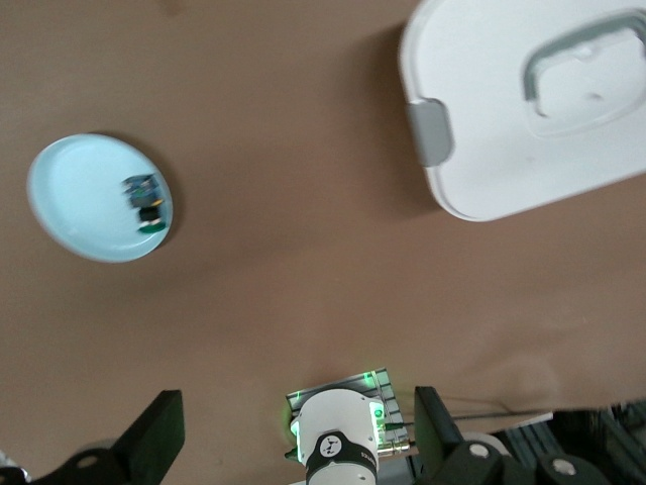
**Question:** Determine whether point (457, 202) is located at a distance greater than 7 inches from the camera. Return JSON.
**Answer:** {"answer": true}

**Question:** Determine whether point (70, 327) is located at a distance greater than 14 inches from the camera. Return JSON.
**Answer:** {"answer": true}

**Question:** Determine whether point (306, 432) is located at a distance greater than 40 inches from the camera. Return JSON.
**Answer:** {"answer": false}

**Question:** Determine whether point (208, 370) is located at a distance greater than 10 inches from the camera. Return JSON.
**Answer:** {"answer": true}

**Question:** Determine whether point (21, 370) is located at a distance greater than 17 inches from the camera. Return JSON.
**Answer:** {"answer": true}

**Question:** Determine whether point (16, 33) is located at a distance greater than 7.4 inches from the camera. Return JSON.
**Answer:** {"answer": true}

